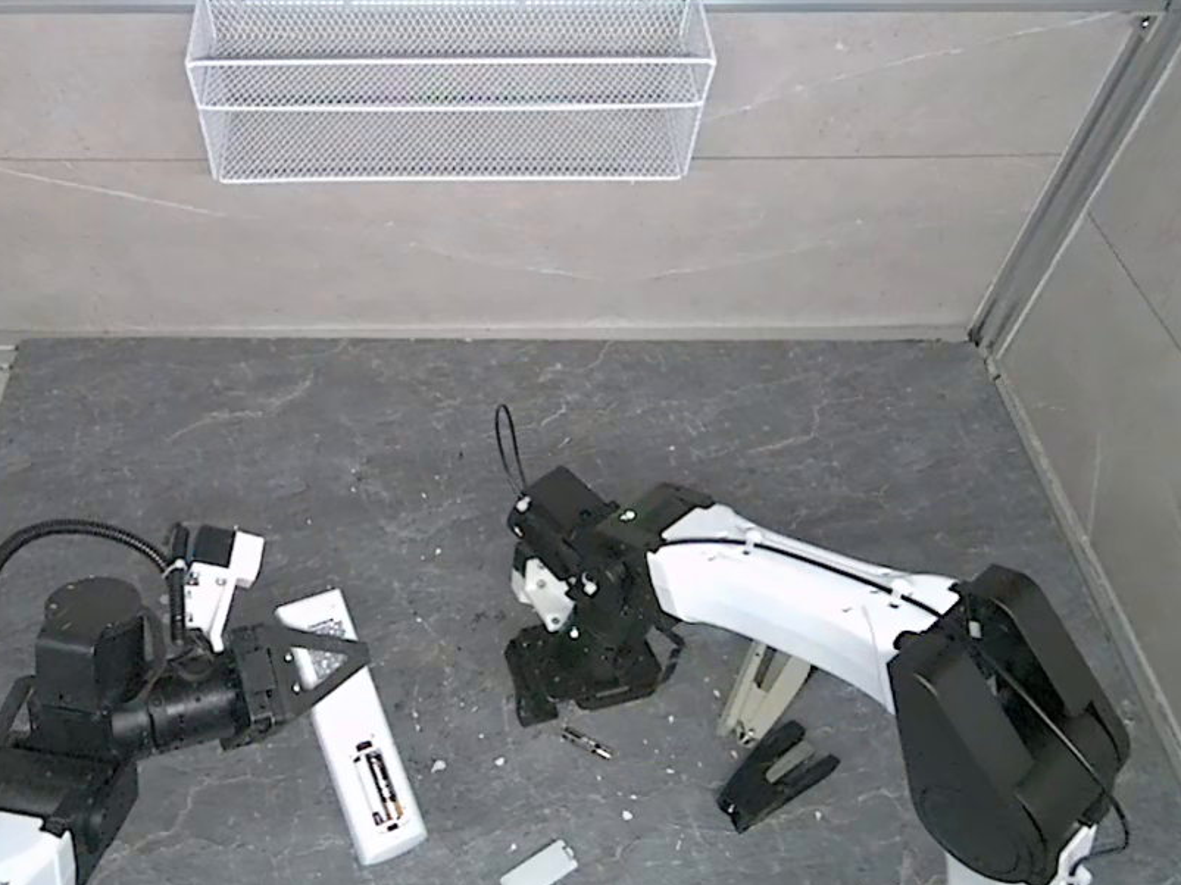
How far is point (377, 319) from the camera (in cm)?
124.9
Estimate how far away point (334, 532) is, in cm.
106.5
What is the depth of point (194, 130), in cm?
90.6
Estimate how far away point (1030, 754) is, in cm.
51.6
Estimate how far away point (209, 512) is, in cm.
108.3
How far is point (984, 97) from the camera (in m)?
1.037
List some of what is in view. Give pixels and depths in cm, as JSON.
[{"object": "white battery cover", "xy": [533, 875], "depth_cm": 84.9}, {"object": "white wire mesh basket", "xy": [347, 56], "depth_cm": 93.5}]
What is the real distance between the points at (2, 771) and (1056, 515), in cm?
104.9
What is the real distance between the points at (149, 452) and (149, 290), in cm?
20.5
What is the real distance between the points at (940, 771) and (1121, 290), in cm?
75.4
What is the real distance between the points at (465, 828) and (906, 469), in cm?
59.8
